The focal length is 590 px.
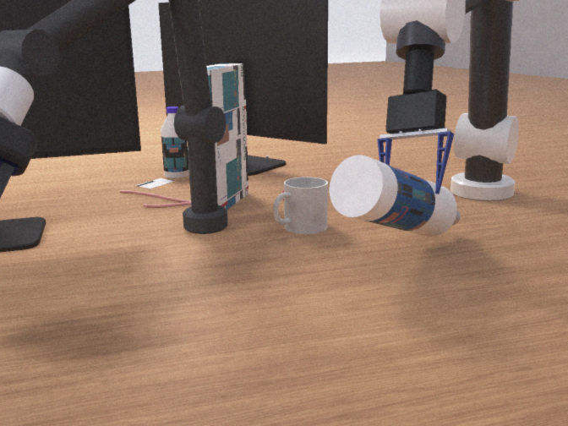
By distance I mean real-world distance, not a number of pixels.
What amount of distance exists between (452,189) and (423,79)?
0.428 m

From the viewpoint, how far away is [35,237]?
1.049m

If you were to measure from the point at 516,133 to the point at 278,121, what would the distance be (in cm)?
56.1

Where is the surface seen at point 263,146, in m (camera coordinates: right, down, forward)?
(-0.067, -0.212, 1.884)

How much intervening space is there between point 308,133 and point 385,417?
38.20 inches

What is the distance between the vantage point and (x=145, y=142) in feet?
6.539

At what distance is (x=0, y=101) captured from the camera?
2.420ft

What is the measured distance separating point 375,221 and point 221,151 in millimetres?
434

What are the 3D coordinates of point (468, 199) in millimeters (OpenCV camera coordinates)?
(393, -30, 1279)

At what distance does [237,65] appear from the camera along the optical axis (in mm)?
1222

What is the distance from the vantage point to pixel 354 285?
86.7 cm

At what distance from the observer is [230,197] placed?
1241 mm

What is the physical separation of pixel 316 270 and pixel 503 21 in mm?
628

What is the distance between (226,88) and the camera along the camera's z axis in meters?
1.179

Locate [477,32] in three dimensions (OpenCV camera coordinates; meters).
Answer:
(0.377, -0.352, 1.169)

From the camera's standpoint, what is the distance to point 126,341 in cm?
71.3

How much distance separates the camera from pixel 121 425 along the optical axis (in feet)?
1.843
